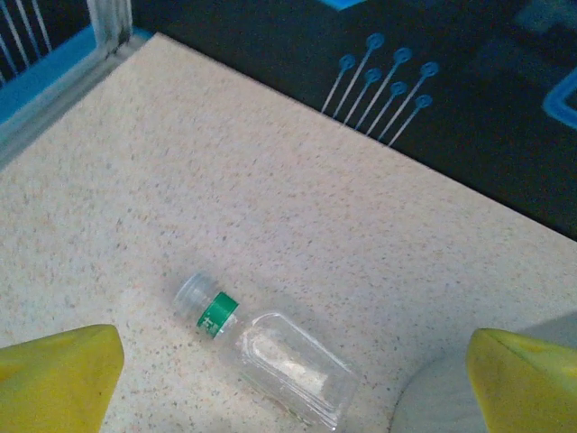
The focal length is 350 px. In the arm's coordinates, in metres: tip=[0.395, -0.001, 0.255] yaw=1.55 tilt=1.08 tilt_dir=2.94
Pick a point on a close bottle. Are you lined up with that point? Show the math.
Close bottle: at (281, 360)
Going straight down, the gripper lands at: (201, 408)
Offset right in the picture ≈ 0.052 m
Offset up in the picture ≈ 0.032 m
Picture right, in the arm's axes = (cos(yaw), sin(yaw)) = (cos(1.55), sin(1.55)) = (0.021, 1.000)
Picture up, in the arm's axes = (-sin(yaw), cos(yaw)) = (-1.000, 0.021)
Move = offset right × picture right + offset up × picture up = 0.052 × (0.021, 1.000) + 0.032 × (-1.000, 0.021) = (-0.031, 0.053) m
Target = tip + move = (0.395, -0.001) + (-0.031, 0.053) = (0.364, 0.052) m
Distance to move = √((-0.031)² + 0.053²) = 0.061 m
Lined up (within 0.02 m)? 0.061 ≥ 0.02, so no
